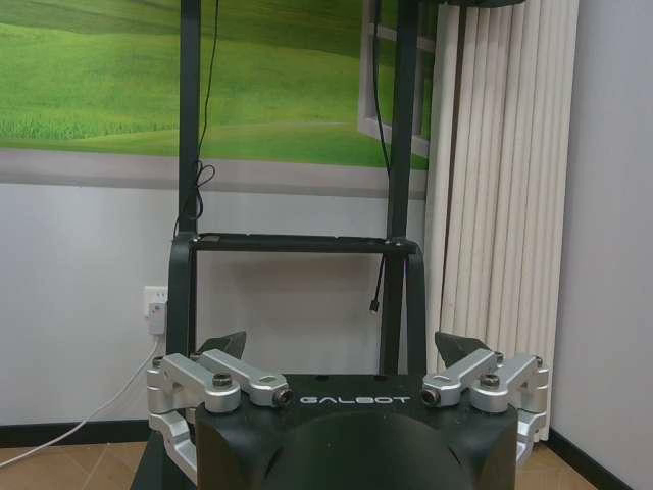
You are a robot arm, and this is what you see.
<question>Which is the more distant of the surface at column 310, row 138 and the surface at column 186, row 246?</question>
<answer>the surface at column 310, row 138</answer>
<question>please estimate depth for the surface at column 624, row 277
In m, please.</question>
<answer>0.925 m</answer>
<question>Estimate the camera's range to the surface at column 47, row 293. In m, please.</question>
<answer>1.011 m</answer>
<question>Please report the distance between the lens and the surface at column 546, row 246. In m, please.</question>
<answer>1.059 m</answer>
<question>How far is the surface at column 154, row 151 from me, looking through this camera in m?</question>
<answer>1.012 m</answer>
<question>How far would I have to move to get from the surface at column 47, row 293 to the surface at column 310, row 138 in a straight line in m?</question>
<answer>0.789 m</answer>
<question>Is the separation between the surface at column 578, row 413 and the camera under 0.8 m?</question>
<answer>nope</answer>
